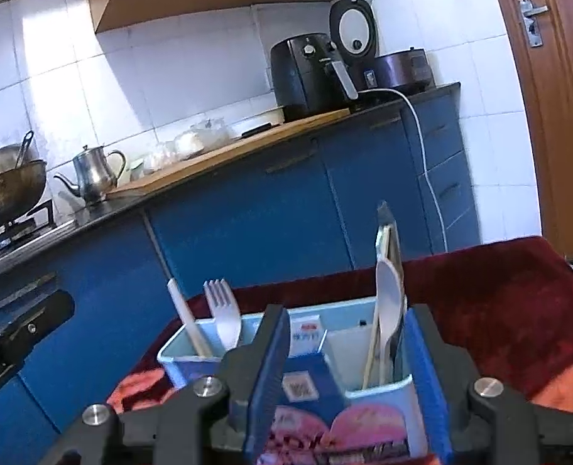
Find the depth of the white fork at (223, 309). Use centimeters. Digits only.

31.1

Which has the larger distance to the camera, the dark red cloth at (533, 322) or the knife at (384, 213)?

dark red cloth

Estimate depth: the light blue utensil holder at (376, 416). Use centimeters. Digits only.

23.3

Please tell me the depth of the white spoon at (386, 293) as seen from the camera. Use centimeters. Digits only.

25.2

which of the spot at pixel (448, 187) and the spot at pixel (107, 55) does the camera see from farther away

spot at pixel (448, 187)

How far back from the lens is the spot at pixel (428, 147) in centimeters? Digits only.

125.6

Say whether the spot at pixel (138, 92) sits closer to the lens than the spot at pixel (296, 31) does.

Yep.

I want to know how far the spot at pixel (518, 24) is from the camera. Use centimeters. Digits only.

101.5

